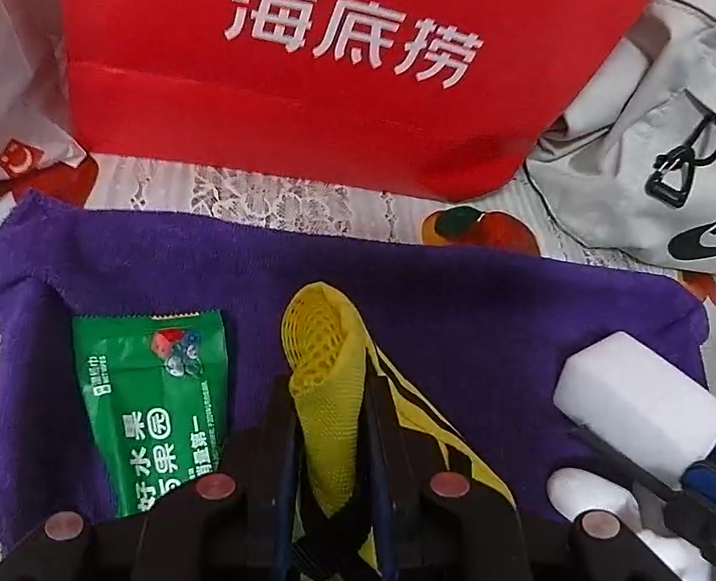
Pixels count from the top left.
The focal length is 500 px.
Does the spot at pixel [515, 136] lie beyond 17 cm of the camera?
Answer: Yes.
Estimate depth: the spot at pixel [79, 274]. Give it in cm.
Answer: 14.5 cm.
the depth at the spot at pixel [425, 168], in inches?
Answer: 9.2 in.
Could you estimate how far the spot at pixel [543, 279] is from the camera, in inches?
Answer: 8.8 in.
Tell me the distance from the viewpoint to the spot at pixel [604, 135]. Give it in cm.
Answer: 25.7 cm.
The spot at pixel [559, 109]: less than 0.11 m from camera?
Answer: No.
